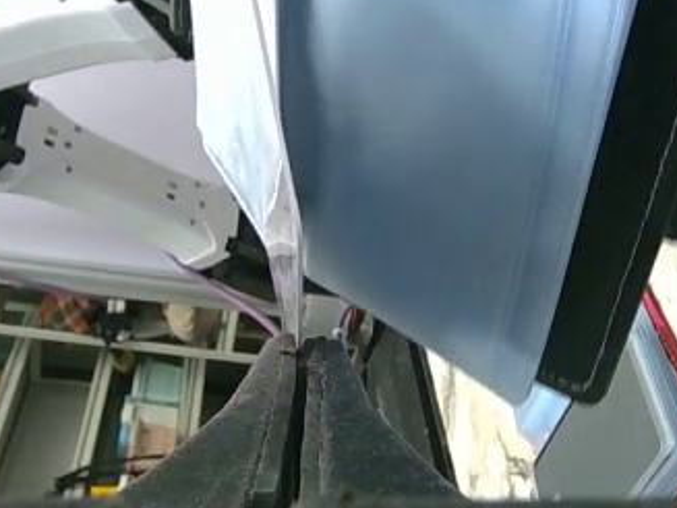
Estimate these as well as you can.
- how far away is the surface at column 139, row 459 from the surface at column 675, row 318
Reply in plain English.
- I'd say 2.60 m.
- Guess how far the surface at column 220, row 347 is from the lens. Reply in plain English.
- It's roughly 3.06 m from the lens.
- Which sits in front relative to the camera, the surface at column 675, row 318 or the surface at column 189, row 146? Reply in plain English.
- The surface at column 675, row 318 is closest.
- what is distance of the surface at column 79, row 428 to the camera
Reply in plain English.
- About 2.96 m from the camera.
